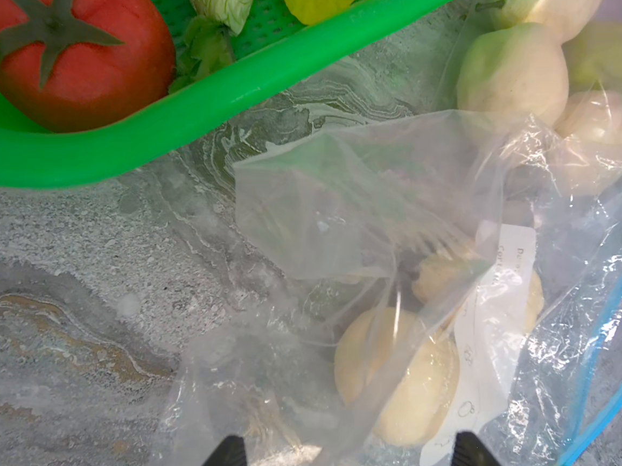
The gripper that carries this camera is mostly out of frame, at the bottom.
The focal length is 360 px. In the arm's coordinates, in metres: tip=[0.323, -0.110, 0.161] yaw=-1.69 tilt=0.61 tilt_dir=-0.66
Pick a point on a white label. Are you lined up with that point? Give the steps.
White label: at (493, 314)
Going straight down, the gripper lands at: (273, 338)
Gap right in the picture ≈ 0.110 m
Gap up in the picture ≈ 0.019 m
Picture right, in the arm's axes = (cos(yaw), sin(yaw)) = (cos(-1.69), sin(-1.69)) = (-0.119, -0.993)
Picture up, in the arm's axes = (-sin(yaw), cos(yaw)) = (0.993, -0.119)
Move = gap right * picture right + gap up * picture up = 0.110 * (-0.119, -0.993) + 0.019 * (0.993, -0.119) = (0.006, -0.111) m
New position = tip + move = (0.323, -0.110) + (0.006, -0.111) = (0.329, -0.221) m
Length of the move = sqrt(0.006^2 + (-0.111)^2) = 0.111 m
Lined up (within 0.02 m)? 0.111 >= 0.02, so no
